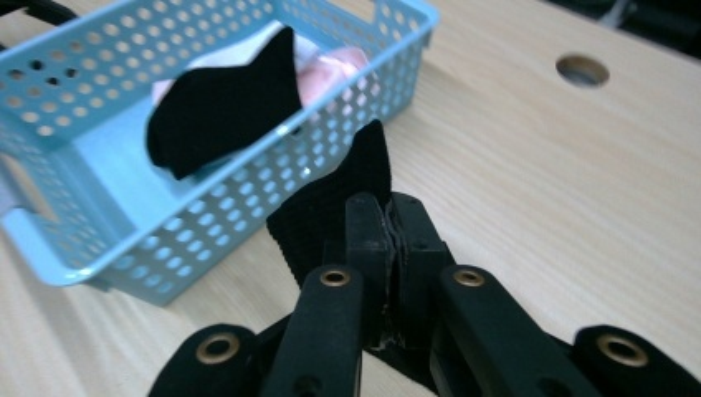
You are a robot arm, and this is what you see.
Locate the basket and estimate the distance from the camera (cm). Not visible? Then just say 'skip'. (215, 224), 22 centimeters
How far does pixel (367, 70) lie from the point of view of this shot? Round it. Around 23 centimeters.
